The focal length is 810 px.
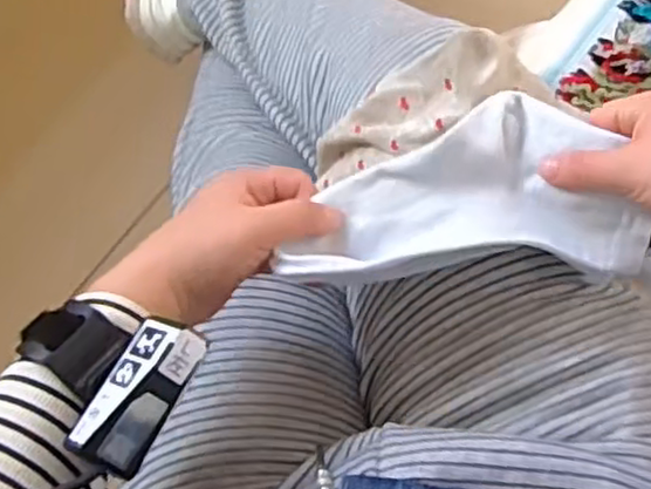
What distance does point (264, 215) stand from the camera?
423 millimetres

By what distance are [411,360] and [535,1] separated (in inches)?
20.59

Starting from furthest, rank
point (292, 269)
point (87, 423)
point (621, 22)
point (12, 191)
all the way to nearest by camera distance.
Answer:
point (12, 191)
point (621, 22)
point (292, 269)
point (87, 423)

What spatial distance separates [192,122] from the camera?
0.702 meters

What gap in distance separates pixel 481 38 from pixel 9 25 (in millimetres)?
831

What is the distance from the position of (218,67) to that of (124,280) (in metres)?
0.365

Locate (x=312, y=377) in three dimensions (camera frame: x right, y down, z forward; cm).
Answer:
(-0.8, 8.3, 51.0)

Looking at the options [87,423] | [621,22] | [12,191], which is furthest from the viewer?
[12,191]

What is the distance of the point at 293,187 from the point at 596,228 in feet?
0.562

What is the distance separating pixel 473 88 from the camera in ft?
1.551

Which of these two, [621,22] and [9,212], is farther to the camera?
[9,212]

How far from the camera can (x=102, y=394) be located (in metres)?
0.363

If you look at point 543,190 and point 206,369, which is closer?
point 543,190

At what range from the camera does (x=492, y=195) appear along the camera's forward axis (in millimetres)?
447

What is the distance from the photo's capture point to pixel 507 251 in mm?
460

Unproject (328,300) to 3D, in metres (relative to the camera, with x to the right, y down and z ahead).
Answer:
(0.002, 0.038, 0.541)

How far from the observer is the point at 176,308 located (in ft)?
1.377

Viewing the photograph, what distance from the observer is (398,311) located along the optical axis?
48.9 centimetres

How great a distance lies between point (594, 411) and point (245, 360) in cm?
21.1

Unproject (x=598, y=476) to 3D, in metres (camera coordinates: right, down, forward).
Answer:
(0.130, 0.110, 0.372)

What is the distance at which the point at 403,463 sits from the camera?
38.3 cm

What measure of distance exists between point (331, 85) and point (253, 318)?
0.573 ft
